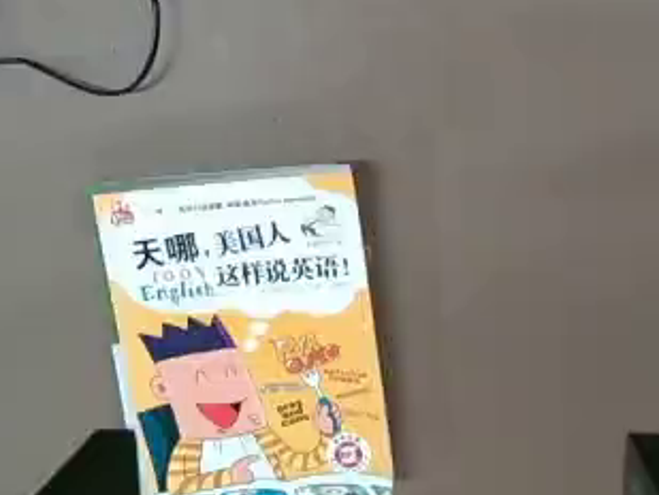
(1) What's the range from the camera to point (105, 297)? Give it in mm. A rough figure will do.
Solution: 618
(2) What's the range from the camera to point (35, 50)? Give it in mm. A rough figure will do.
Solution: 579
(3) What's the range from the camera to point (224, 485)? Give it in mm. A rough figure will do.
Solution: 620
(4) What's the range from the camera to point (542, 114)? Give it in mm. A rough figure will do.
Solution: 532
